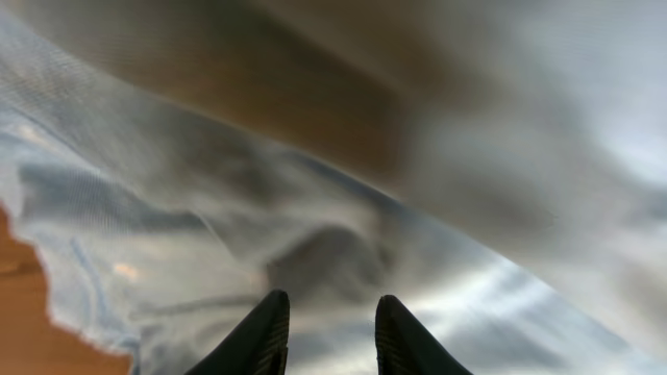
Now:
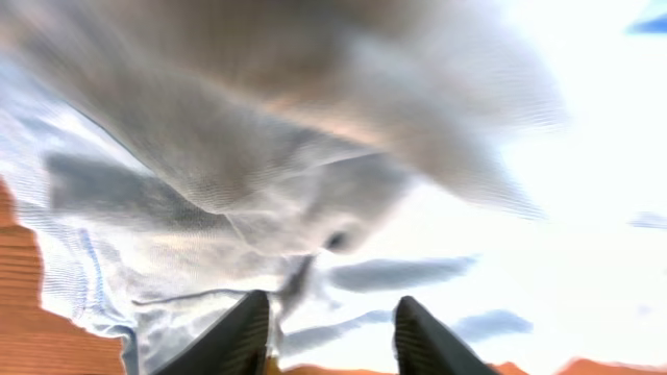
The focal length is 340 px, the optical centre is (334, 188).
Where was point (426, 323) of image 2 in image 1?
on the gripper
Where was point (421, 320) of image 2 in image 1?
on the gripper
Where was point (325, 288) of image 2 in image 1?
hidden
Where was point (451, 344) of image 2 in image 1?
on the gripper
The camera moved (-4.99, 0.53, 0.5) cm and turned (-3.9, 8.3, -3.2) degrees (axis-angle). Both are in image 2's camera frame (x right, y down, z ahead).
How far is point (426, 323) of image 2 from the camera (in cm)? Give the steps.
Match in image 1: it moves with the camera, so can't triangulate
Depth ~ 7.3 cm
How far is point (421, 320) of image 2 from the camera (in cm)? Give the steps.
Match in image 1: it moves with the camera, so can't triangulate
Depth ~ 7.5 cm
